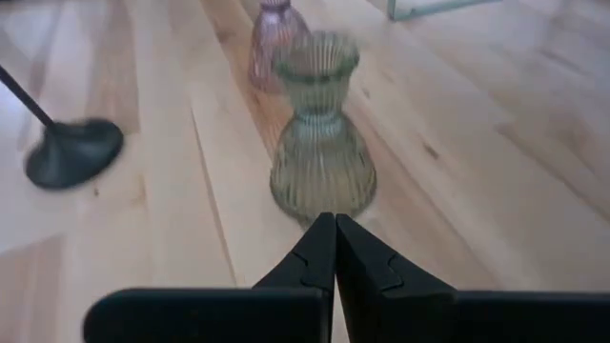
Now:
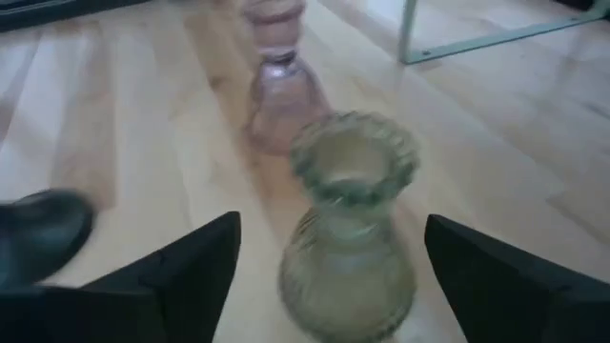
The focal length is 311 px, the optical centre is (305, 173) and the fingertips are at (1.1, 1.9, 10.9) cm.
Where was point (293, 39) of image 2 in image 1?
out of view
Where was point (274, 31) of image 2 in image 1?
out of view
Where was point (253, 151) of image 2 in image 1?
[253, 88]
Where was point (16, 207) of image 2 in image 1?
[68, 125]
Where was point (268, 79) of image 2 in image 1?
[265, 26]
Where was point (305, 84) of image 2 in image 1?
[298, 31]
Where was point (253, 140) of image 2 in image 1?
[253, 80]
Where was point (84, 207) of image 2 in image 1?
[116, 129]
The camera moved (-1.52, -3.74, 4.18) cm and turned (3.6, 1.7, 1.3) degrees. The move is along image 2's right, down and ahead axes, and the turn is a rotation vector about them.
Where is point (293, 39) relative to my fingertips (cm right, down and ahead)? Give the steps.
In image 1: out of view, so can't triangulate
Depth by eye ≈ 18.8 cm
Right of the camera = (x - centre x) · depth / focal length = (293 - 305) · 18.8 / 311 = -0.7 cm
Down from the camera = (y - centre y) · depth / focal length = (39 - 173) · 18.8 / 311 = -8.1 cm
From the fingertips = (right, down, depth) - fingertips = (-0.7, -8.1, 18.8) - (1.1, 1.9, 10.9) = (-1.8, -10.0, 7.9) cm
If I closed now, would that point be between the fingertips? no
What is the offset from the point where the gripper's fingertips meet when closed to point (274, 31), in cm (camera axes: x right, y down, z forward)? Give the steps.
In image 1: out of view, so can't triangulate
Depth by eye ≈ 17.9 cm
Right of the camera = (x - centre x) · depth / focal length = (274 - 305) · 17.9 / 311 = -1.8 cm
Down from the camera = (y - centre y) · depth / focal length = (31 - 173) · 17.9 / 311 = -8.2 cm
From the fingertips = (right, down, depth) - fingertips = (-1.8, -8.2, 17.9) - (1.1, 1.9, 10.9) = (-2.9, -10.1, 7.0) cm
If I closed now, would that point be between the fingertips? no
